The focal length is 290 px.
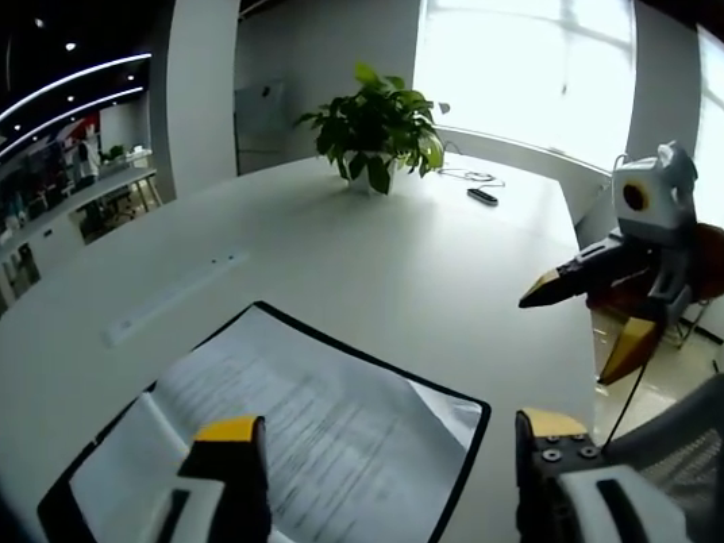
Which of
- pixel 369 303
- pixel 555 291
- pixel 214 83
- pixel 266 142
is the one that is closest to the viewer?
pixel 555 291

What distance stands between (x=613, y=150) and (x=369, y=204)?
6.951 feet

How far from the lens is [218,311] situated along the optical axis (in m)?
0.35

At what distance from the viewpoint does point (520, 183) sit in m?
1.10

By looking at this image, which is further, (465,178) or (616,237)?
(465,178)

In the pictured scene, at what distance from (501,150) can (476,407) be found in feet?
7.07

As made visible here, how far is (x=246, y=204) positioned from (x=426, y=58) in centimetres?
210.6

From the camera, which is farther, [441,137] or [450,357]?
[441,137]

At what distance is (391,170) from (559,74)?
194.1 centimetres

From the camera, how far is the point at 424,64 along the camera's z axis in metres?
1.87

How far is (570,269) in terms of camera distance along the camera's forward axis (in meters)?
0.20

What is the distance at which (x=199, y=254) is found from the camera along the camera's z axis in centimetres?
49.0

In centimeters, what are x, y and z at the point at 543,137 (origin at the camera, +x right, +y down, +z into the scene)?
(135.2, -106.0, 167.6)

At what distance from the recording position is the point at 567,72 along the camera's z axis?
1.30 m

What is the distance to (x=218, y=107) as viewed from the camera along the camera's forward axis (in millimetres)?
2154

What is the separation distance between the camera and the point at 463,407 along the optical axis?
22.9cm

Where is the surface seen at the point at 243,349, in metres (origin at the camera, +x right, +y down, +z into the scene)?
(-0.134, 0.085, 0.292)
